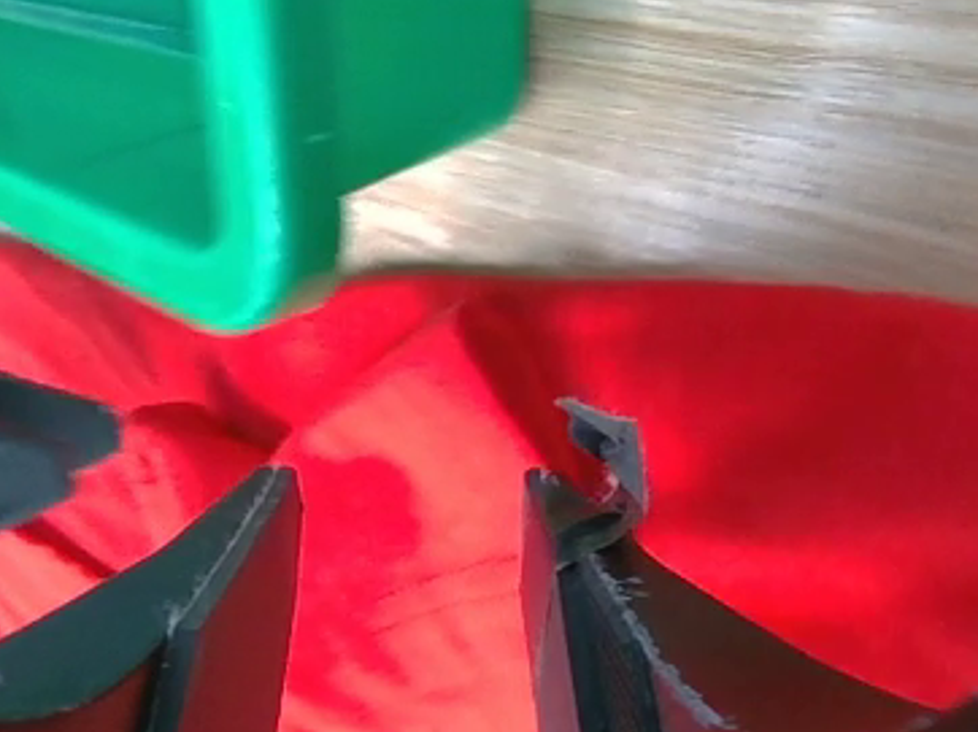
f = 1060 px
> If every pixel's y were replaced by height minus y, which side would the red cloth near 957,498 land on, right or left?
right
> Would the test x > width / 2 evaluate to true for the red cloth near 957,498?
yes
